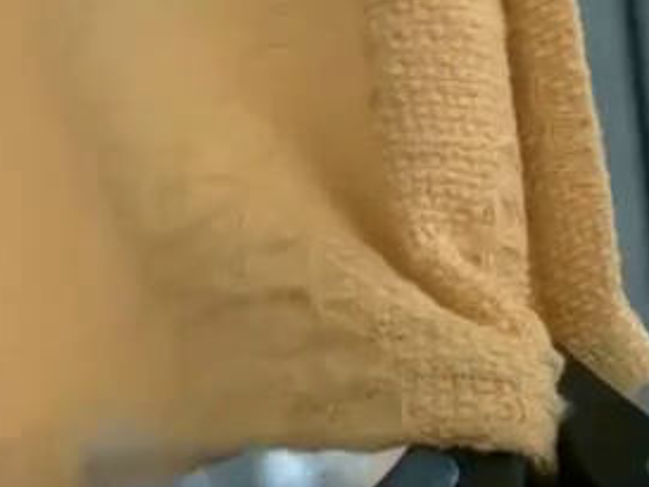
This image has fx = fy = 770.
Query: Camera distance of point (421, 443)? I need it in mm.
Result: 73 mm
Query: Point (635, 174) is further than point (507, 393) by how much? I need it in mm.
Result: 1608 mm
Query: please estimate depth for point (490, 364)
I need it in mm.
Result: 93 mm
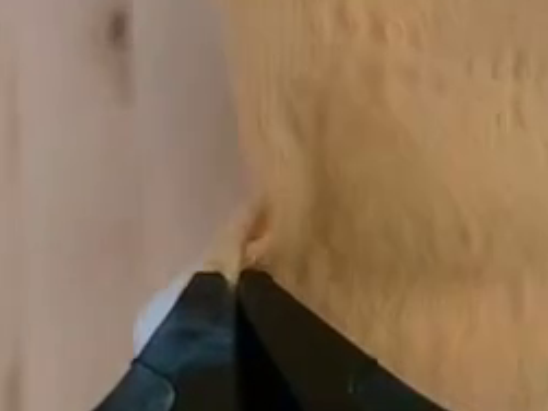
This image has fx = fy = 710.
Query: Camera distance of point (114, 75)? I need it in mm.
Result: 240 mm
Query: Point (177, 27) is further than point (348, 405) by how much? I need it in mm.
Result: 176 mm
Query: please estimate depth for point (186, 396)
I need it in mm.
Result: 66 mm
